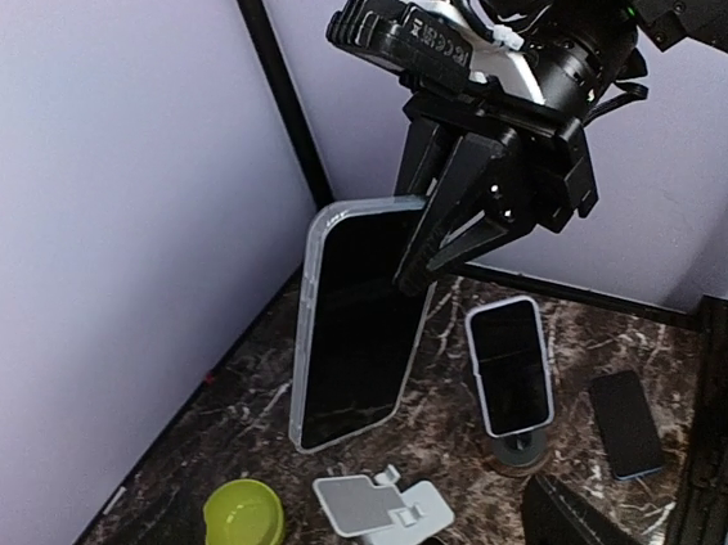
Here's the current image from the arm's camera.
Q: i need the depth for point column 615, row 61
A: 19.5 cm
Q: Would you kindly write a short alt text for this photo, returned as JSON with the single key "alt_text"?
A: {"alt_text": "A black robotic gripper above a dark marbled surface with several objects on it"}
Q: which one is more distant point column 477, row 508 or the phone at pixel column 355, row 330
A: point column 477, row 508
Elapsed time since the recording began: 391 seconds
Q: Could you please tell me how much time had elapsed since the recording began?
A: The elapsed time was 391 seconds.
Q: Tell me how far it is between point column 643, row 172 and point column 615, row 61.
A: 39.4 cm
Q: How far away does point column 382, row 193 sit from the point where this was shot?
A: 81.5 cm
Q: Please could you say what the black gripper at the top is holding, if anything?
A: A phone-like slab with a clear edge
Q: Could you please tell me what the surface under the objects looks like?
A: Dark, marble-patterned surface
